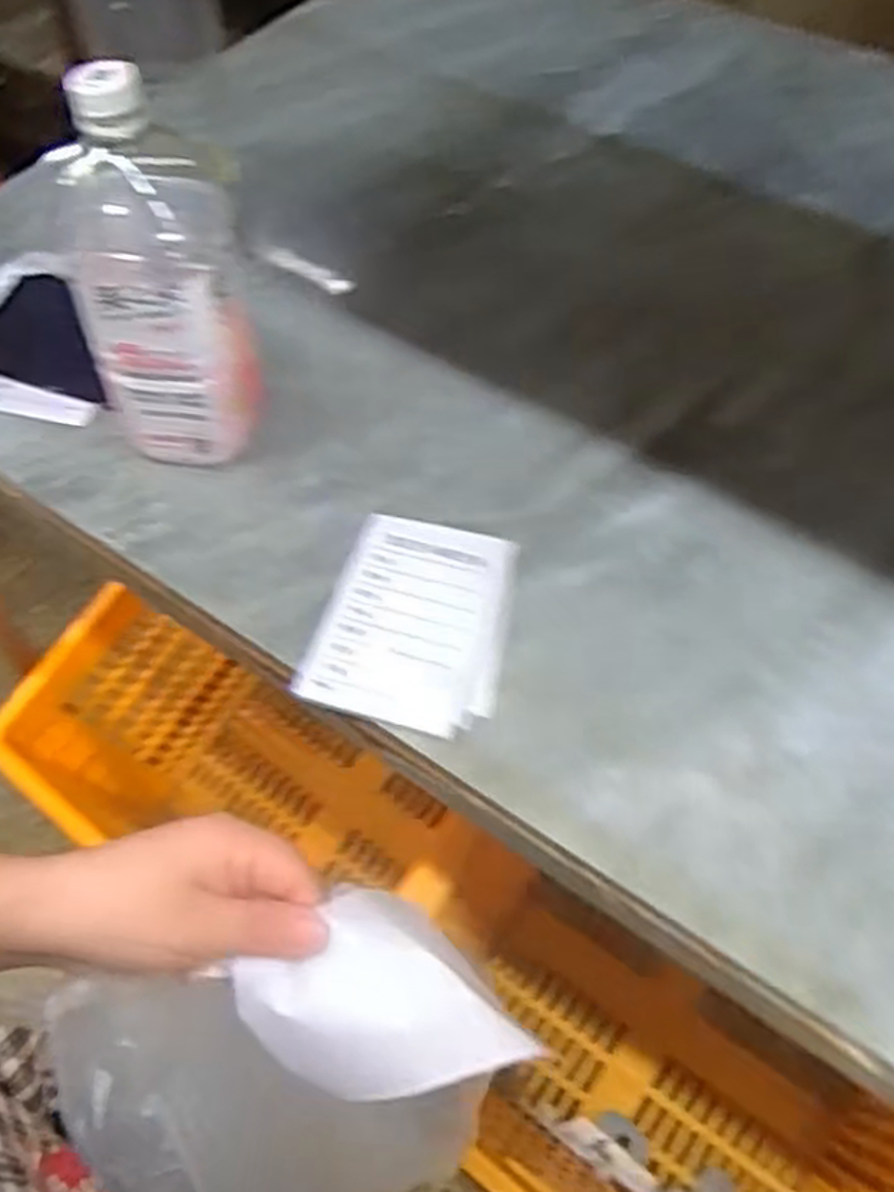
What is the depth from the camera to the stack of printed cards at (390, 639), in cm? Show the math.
Edges: (439, 524), (386, 725)
Real size parallel to the image plane ≈ 11.5 cm
Size in the image = √((439 − 386)² + (725 − 524)²) = 208 px
Focal length ≈ 1020 px
Distance = focal length × real size ÷ size in the image = 1020 × 11.5 ÷ 208 = 56.4 cm
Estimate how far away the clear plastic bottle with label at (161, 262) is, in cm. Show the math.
Edges: (120, 60), (187, 465)
Real size parallel to the image plane ≈ 22.4 cm
Size in the image = √((187 − 120)² + (465 − 60)²) = 411 px
Distance = focal length × real size ÷ size in the image = 1020 × 22.4 ÷ 411 = 55.6 cm
